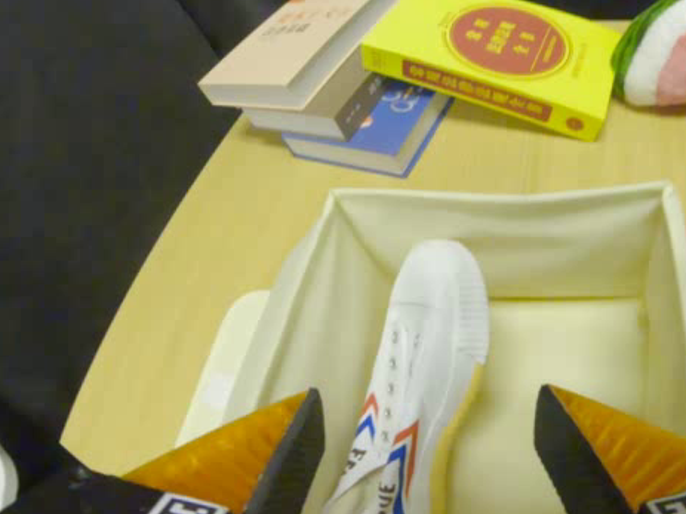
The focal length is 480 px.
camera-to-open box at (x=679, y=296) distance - 16.1 cm
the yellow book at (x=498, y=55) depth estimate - 42.5 cm
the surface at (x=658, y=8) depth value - 33.0 cm
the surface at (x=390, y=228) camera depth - 28.4 cm
